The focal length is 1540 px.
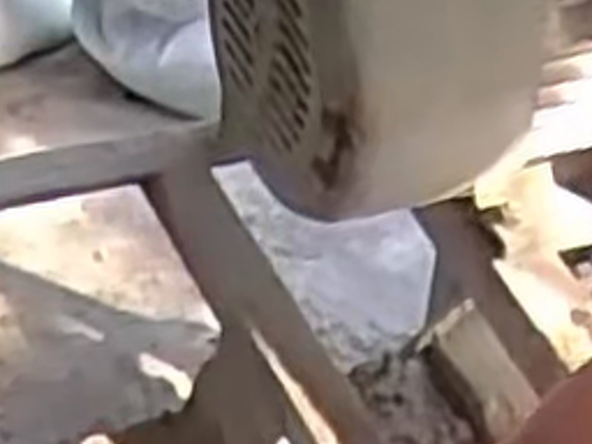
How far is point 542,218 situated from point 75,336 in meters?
1.036

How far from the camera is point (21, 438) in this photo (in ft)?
6.157

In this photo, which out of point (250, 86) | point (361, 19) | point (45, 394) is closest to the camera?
point (361, 19)

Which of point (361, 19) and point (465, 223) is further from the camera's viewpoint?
point (465, 223)

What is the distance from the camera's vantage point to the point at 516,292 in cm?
109.3

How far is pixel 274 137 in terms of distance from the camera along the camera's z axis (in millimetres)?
1050

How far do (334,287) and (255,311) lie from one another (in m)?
0.879

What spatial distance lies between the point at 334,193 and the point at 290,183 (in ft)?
0.153

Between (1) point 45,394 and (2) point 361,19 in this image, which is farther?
(1) point 45,394

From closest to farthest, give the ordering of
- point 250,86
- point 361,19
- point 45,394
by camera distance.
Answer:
point 361,19 → point 250,86 → point 45,394

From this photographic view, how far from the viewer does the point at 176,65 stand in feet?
7.805

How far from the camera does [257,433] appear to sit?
1222 mm

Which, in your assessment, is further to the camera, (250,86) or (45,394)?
(45,394)

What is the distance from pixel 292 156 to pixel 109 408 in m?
1.005

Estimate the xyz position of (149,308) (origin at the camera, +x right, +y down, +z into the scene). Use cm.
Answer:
(-19.5, 11.5, 204.4)

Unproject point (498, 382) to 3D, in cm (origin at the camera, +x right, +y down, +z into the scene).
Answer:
(18.0, 14.3, 138.3)

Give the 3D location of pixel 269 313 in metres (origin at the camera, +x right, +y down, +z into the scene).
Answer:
(-0.022, 0.075, 1.266)

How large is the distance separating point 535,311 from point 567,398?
2.081ft

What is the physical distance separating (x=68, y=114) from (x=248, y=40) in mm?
1399

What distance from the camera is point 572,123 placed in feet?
3.484

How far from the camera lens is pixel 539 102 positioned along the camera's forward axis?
3.378ft

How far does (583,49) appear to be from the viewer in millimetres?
1010

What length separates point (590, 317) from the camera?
1079 millimetres
